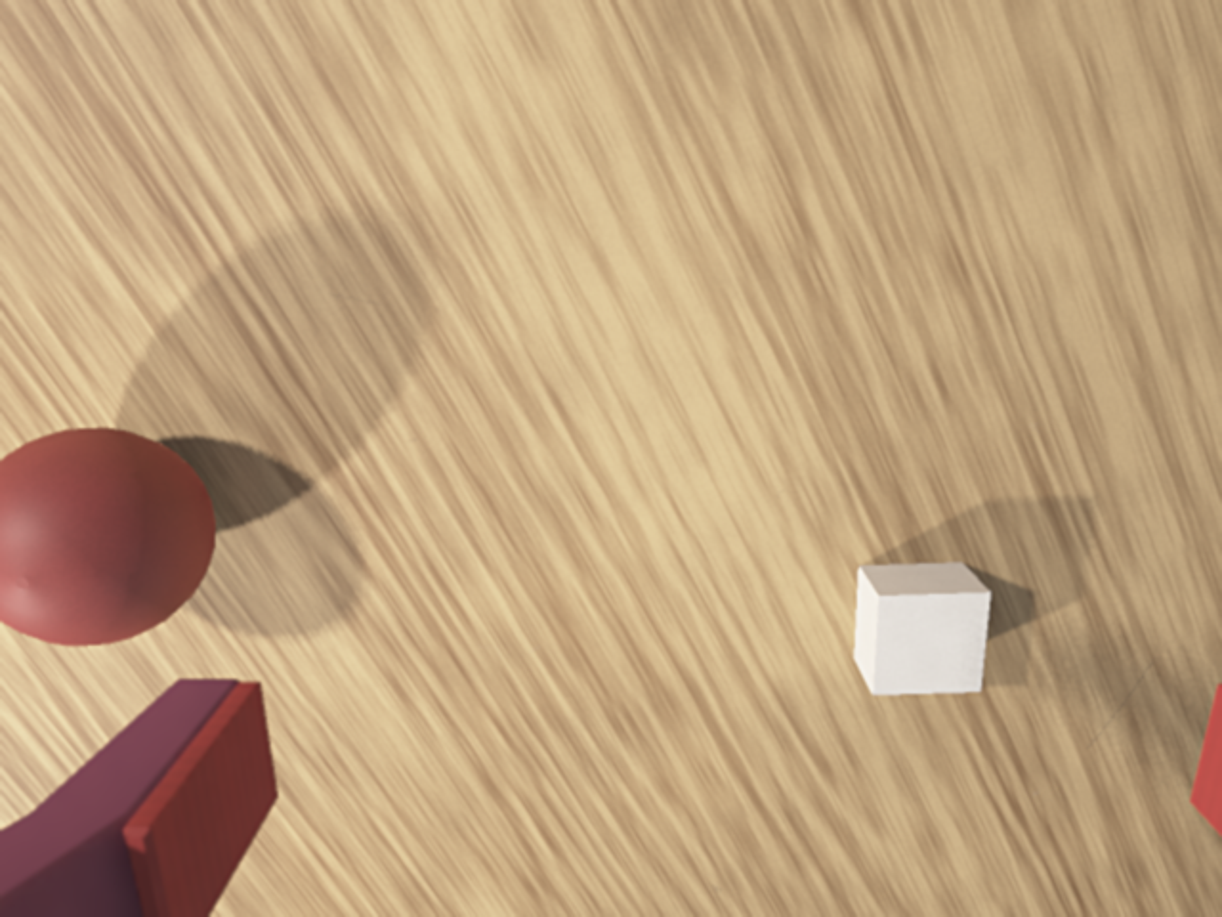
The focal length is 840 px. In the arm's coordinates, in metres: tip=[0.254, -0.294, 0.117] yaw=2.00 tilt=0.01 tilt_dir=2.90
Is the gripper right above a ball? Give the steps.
Ball: at (100, 535)
Going straight down, the gripper lands at: (664, 409)
Gap right in the picture ≈ -0.119 m
Gap up in the picture ≈ -0.016 m
Picture right, in the arm's axes = (cos(yaw), sin(yaw)) = (cos(2.00), sin(2.00)) = (-0.416, 0.909)
Picture up, in the arm's axes = (-sin(yaw), cos(yaw)) = (-0.909, -0.416)
Move = gap right × picture right + gap up × picture up = -0.119 × (-0.416, 0.909) + (-0.016) × (-0.909, -0.416) = (0.064, -0.102) m
Target = tip + move = (0.254, -0.294) + (0.064, -0.102) = (0.318, -0.396) m
Length of the move = √(0.064² + (-0.102)²) = 0.120 m
Lined up (within 0.02 m)? 0.120 ≥ 0.02, so no
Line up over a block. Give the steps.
Block: at (921, 627)
Going straight down, the gripper lands at: (664, 409)
Gap right in the picture ≈ 0.064 m
Gap up in the picture ≈ -0.051 m
Picture right, in the arm's axes = (cos(yaw), sin(yaw)) = (cos(2.00), sin(2.00)) = (-0.416, 0.909)
Picture up, in the arm's axes = (-sin(yaw), cos(yaw)) = (-0.909, -0.416)
Move = gap right × picture right + gap up × picture up = 0.064 × (-0.416, 0.909) + (-0.051) × (-0.909, -0.416) = (0.020, 0.079) m
Target = tip + move = (0.254, -0.294) + (0.020, 0.079) = (0.274, -0.215) m
Length of the move = √(0.020² + 0.079²) = 0.081 m
Lined up already (within 0.02 m)? 0.081 ≥ 0.02, so no
